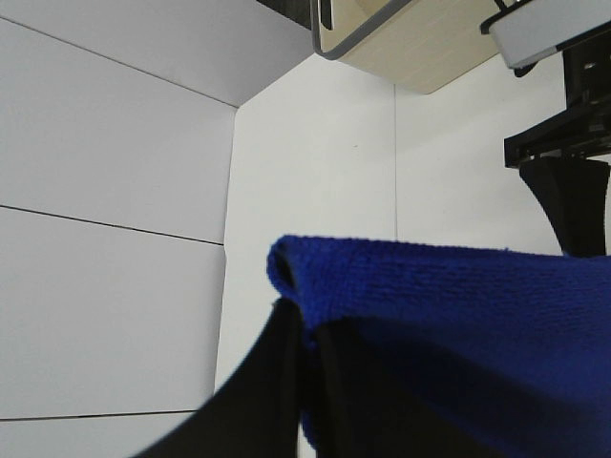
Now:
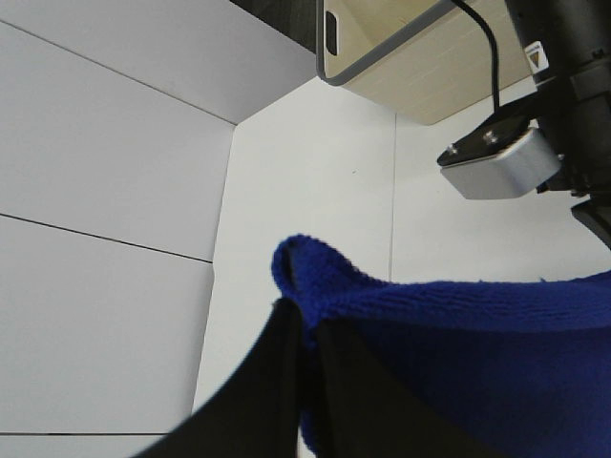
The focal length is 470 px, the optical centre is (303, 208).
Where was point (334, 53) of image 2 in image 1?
[329, 28]
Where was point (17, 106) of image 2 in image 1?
[21, 101]
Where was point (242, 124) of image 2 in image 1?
[243, 106]
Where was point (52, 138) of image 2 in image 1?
[57, 131]
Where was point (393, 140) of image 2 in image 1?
[393, 112]
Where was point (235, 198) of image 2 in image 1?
[241, 181]
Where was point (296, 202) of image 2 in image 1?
[301, 180]
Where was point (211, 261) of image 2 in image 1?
[222, 244]
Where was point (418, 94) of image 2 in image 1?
[415, 64]
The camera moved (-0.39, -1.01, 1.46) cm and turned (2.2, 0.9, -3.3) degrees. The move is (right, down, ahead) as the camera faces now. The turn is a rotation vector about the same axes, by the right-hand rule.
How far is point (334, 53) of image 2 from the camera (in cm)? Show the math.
In image 1: (329, 28)
Lens distortion: small
Without the rotation = (329, 28) rotated by (-2.2, -0.9, 3.3) degrees = (331, 50)
Disparity in x = 331 − 334 = -3 px, too small to triangulate
Depth ≈ 69.2 cm
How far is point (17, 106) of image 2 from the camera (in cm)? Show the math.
In image 1: (21, 101)
Lens distortion: small
Without the rotation = (21, 101) rotated by (-2.2, -0.9, 3.3) degrees = (20, 103)
Disparity in x = 20 − 17 = 3 px, too small to triangulate
Depth ≈ 93.8 cm
